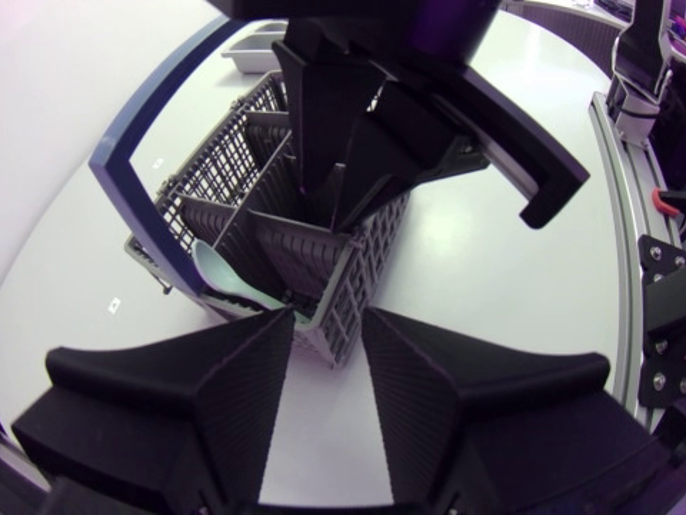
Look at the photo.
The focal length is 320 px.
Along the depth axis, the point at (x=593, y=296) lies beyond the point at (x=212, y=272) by 7.8 centimetres.
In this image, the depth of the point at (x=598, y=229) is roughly 26.8 centimetres.
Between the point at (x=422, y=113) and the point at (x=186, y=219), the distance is 20.4 centimetres.
